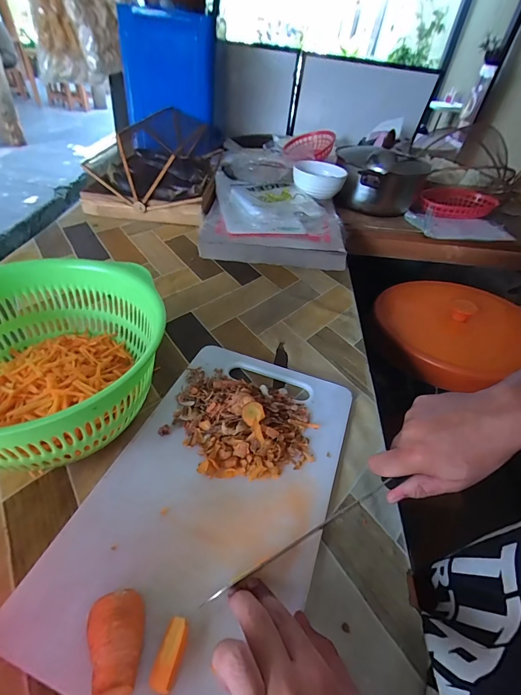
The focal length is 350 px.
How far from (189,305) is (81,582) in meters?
0.383

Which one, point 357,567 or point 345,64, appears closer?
point 357,567

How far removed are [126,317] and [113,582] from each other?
25.2 cm

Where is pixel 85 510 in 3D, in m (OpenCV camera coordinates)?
(-0.148, 0.138, 0.293)

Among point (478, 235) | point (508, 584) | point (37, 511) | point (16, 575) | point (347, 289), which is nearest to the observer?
point (508, 584)

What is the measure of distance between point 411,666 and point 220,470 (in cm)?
19.9

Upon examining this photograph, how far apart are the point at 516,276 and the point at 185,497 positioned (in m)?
1.236

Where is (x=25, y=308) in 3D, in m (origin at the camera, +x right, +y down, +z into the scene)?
(-0.258, -0.043, 0.379)

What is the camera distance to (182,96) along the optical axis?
35.33 inches

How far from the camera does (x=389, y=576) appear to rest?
0.930ft

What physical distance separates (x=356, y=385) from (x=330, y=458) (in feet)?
0.392

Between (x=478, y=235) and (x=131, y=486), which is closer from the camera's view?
(x=131, y=486)

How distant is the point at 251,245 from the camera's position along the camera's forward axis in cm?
64.6

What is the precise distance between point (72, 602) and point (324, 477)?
0.733 ft

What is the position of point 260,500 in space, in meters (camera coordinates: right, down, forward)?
(0.000, 0.140, 0.317)

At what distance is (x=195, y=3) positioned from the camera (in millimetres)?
852

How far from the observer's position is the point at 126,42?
2.720ft

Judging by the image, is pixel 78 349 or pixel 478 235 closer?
pixel 78 349

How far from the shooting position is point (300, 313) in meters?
0.547

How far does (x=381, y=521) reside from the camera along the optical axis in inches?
12.44

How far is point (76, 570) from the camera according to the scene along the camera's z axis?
0.261 meters

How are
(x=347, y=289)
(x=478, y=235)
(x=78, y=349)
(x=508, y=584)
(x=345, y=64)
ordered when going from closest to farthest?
(x=508, y=584)
(x=78, y=349)
(x=347, y=289)
(x=478, y=235)
(x=345, y=64)

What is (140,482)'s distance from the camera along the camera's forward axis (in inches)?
12.31
